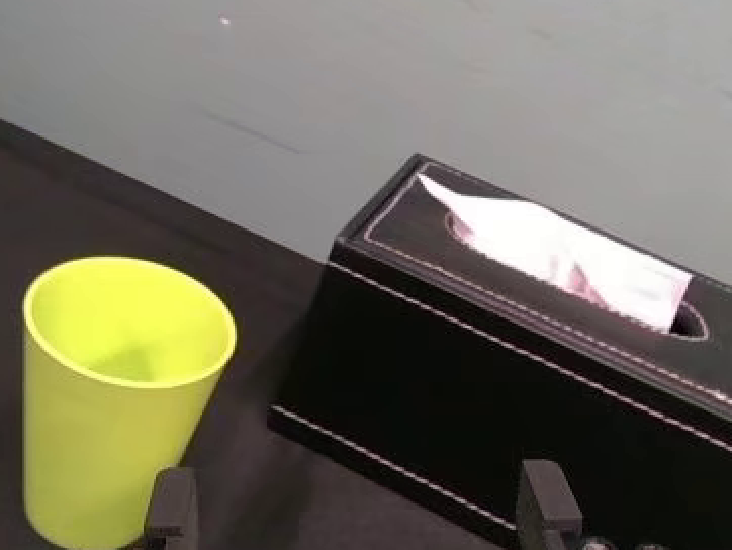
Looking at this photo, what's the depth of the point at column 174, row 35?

0.720 metres

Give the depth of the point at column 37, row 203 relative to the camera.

0.424 metres

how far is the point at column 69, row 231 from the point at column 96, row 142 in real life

0.412 metres

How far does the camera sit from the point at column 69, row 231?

0.412 metres

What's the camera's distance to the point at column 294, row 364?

0.323 metres

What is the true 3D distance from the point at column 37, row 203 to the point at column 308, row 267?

0.156 metres

